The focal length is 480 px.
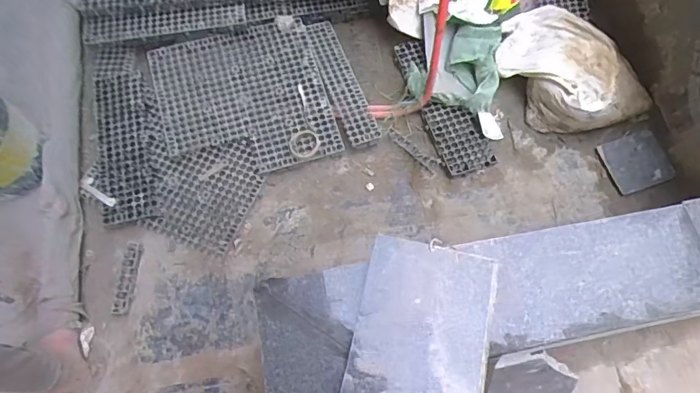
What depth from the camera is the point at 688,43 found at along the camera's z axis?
132.2 cm

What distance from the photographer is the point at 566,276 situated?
29.59 inches

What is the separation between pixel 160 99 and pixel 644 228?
4.462 ft

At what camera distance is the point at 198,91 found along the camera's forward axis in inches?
59.65

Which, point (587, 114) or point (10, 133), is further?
point (587, 114)

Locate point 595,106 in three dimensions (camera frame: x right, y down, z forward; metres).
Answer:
(0.748, -0.275, 1.439)

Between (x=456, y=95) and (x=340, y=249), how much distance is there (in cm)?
60.8

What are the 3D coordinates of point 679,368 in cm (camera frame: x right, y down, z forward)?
(76.7, 40.2, 108.9)

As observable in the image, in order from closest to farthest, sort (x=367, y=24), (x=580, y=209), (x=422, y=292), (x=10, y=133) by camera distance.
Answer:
(x=422, y=292) < (x=10, y=133) < (x=580, y=209) < (x=367, y=24)

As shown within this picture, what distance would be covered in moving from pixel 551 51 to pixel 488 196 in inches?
20.60

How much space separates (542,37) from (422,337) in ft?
4.122

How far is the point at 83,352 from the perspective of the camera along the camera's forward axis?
1254 mm

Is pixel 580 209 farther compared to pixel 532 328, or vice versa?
pixel 580 209

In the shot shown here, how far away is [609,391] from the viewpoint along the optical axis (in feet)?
3.537

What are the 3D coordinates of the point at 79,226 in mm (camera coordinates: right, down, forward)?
(-768, 86, 1376)

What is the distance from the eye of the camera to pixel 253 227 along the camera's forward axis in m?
1.424

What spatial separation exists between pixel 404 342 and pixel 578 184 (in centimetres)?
101.7

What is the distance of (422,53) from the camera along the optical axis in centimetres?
158.7

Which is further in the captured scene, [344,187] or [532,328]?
[344,187]

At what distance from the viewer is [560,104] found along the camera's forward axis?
1.460 meters

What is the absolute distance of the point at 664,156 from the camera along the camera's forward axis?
1476mm

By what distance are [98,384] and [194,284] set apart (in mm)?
345

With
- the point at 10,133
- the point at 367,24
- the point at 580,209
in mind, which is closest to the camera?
the point at 10,133
